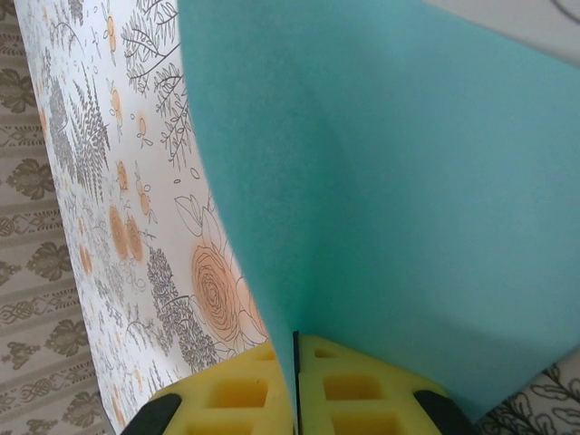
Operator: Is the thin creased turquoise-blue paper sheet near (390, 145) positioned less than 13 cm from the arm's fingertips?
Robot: Yes
